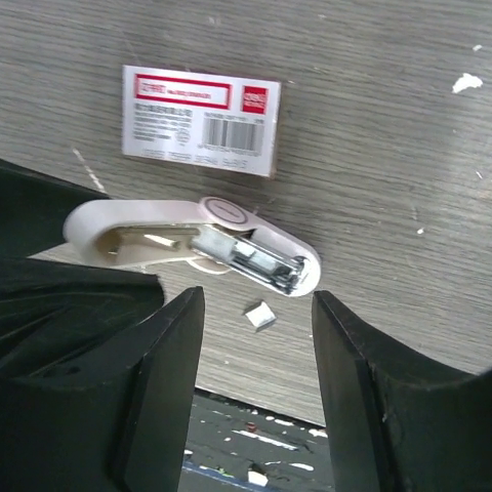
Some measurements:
Measured across, the red-and-white box comes to 3.7 centimeters.
End to end, the red-and-white box spans about 6.8 centimeters.
